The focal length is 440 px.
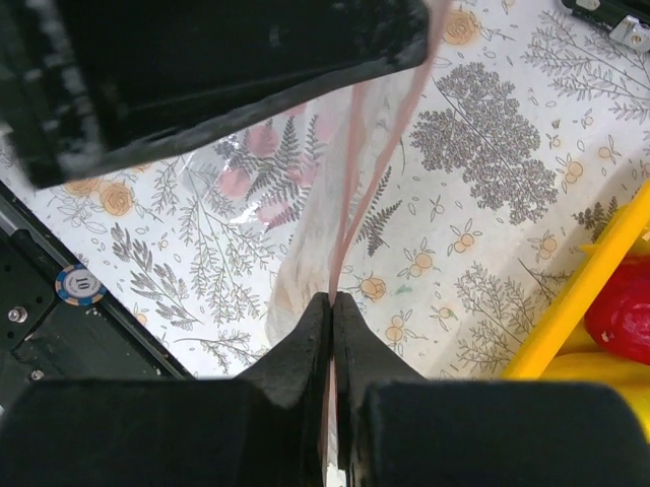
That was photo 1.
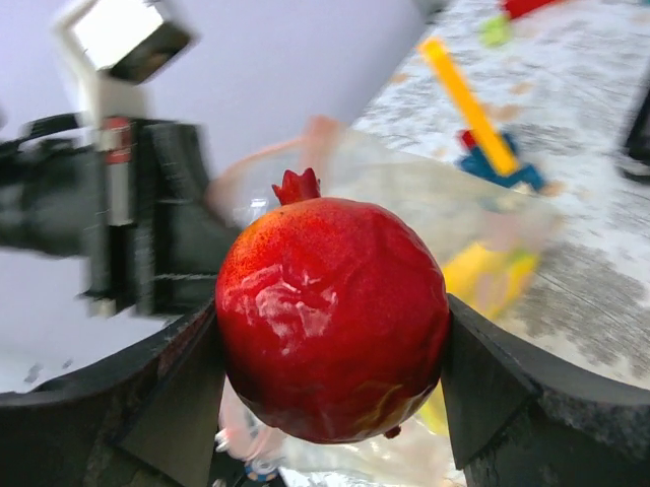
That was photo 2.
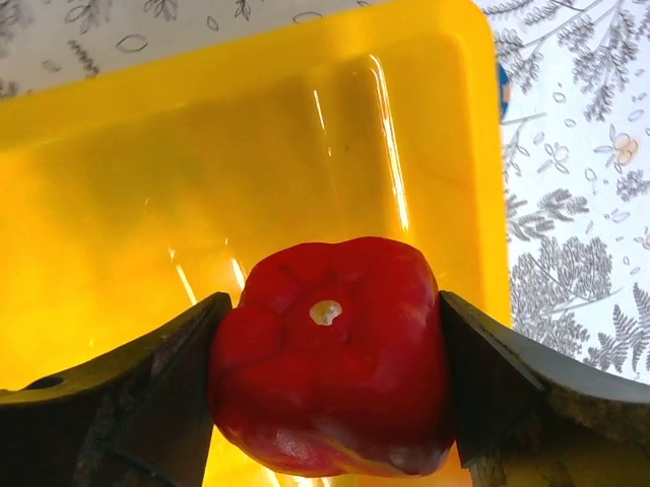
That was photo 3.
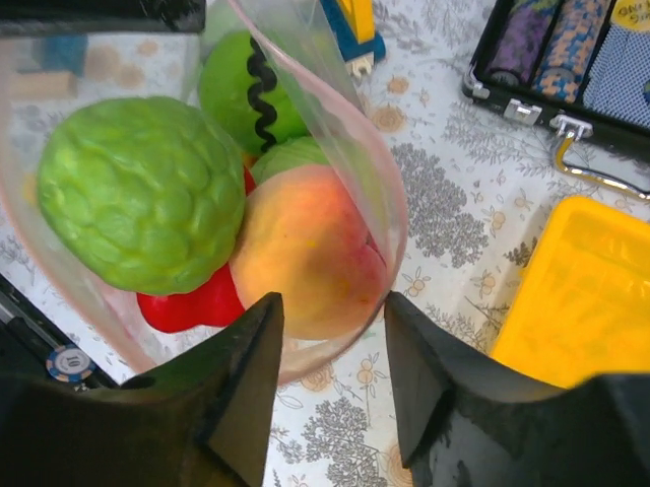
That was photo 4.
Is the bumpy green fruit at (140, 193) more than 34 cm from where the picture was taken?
nope
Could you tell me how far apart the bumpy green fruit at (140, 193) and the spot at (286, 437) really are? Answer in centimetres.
about 28.7 cm
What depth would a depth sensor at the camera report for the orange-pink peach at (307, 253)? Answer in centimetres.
about 16.8 cm
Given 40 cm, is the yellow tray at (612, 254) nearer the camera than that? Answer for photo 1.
yep
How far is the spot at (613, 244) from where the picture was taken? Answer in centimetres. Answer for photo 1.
about 26.3 cm
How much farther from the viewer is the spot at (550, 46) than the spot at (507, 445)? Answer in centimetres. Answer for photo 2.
about 44.7 cm
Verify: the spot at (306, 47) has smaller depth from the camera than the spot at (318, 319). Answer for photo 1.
yep
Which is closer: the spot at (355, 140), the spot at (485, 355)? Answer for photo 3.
the spot at (485, 355)
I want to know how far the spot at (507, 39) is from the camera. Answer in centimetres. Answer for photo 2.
about 59.1 cm
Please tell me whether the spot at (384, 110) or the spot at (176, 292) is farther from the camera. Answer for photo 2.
the spot at (384, 110)
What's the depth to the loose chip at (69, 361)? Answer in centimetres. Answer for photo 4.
about 40.1 cm
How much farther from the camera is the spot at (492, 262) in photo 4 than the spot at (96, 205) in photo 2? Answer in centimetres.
17.8 cm
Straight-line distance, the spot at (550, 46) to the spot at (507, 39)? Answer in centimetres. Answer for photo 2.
about 7.9 cm
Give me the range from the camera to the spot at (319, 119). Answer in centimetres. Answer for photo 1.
about 35.1 cm
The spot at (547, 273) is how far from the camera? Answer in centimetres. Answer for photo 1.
about 32.6 cm
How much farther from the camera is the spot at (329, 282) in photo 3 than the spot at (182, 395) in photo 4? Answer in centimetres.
5.9 cm
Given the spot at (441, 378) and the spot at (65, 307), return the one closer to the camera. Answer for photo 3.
the spot at (441, 378)
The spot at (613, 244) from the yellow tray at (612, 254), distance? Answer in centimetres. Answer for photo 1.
about 0.6 cm
